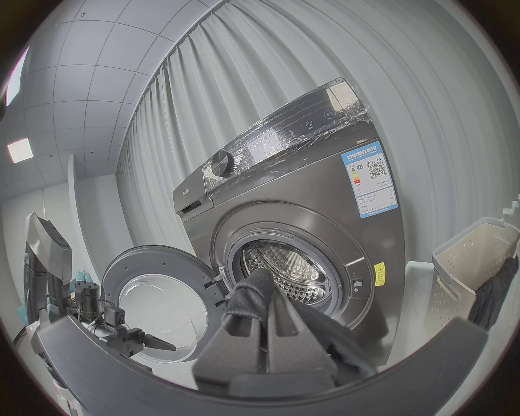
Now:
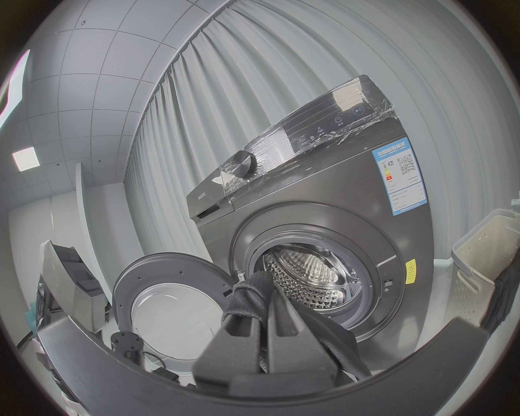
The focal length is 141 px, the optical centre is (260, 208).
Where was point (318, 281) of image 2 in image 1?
[300, 278]
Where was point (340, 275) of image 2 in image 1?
[320, 273]
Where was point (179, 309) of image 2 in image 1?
[163, 299]
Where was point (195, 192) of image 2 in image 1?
[180, 187]
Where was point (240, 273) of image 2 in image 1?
[221, 266]
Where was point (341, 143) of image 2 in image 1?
[310, 146]
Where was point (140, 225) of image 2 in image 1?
[131, 217]
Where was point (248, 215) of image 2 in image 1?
[226, 211]
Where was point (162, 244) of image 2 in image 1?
[152, 236]
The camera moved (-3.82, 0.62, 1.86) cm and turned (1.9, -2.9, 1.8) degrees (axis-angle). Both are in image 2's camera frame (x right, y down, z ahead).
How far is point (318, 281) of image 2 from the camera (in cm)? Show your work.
Match in image 1: (300, 278)
Lens distortion: too large to triangulate
Estimated depth ~ 57.6 cm
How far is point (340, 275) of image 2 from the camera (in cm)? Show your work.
Match in image 1: (320, 273)
Lens distortion: too large to triangulate
Estimated depth ~ 53.6 cm
